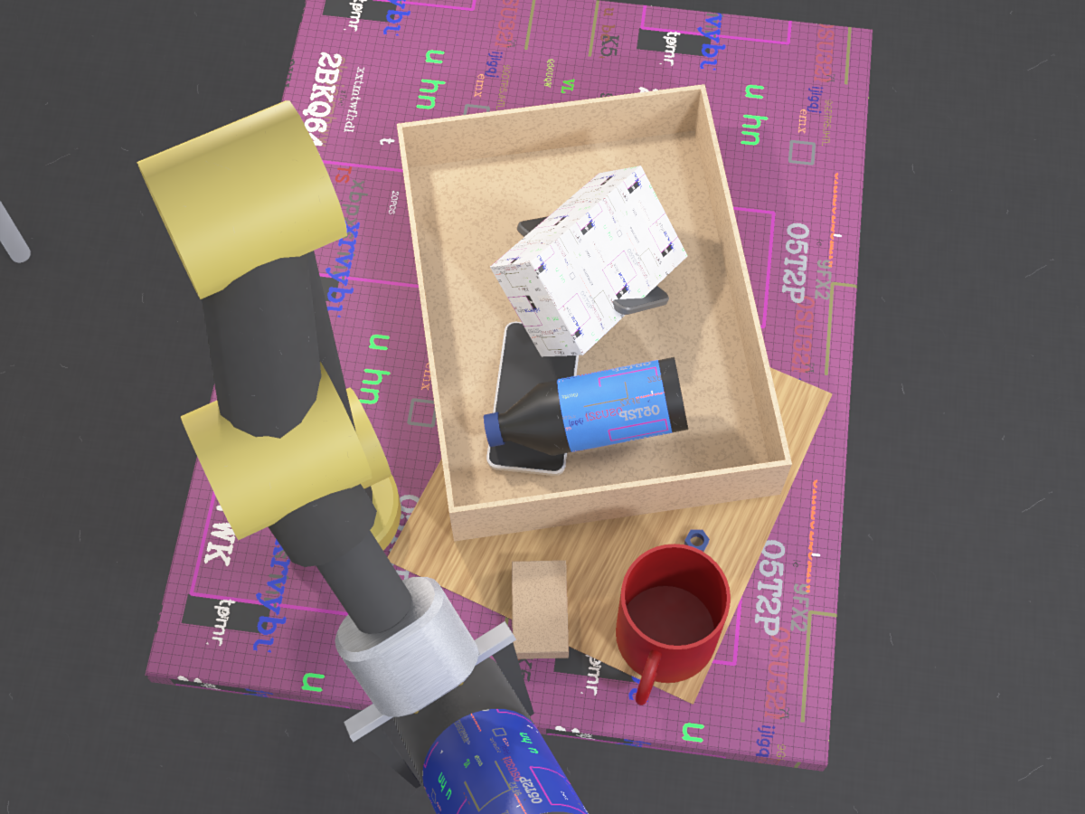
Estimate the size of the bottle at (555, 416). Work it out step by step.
True size ~ 17.8 cm
Opposite edges: (486, 430), (681, 393)
Size in pixels = sqrt((681 - 486)**2 + (430 - 393)**2) = 198 px
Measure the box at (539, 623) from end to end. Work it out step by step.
True size ~ 8.6 cm
Opposite edges: (538, 561), (541, 658)
Size in pixels = sqrt((541 - 538)**2 + (658 - 561)**2) = 97 px
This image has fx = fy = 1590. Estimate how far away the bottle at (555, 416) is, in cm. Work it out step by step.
Depth = focal length * true size / size in pixels = 1590 * 17.8 / 198 = 142.9 cm
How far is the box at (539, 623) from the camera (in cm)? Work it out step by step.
Depth = focal length * true size / size in pixels = 1590 * 8.6 / 97 = 141.0 cm
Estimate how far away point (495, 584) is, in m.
1.416
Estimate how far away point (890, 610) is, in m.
2.047
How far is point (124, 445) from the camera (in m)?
2.142
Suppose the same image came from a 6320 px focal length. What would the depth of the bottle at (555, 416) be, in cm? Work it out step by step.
Depth = focal length * true size / size in pixels = 6320 * 17.8 / 198 = 568.2 cm
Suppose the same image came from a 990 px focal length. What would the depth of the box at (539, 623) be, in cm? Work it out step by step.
Depth = focal length * true size / size in pixels = 990 * 8.6 / 97 = 87.8 cm
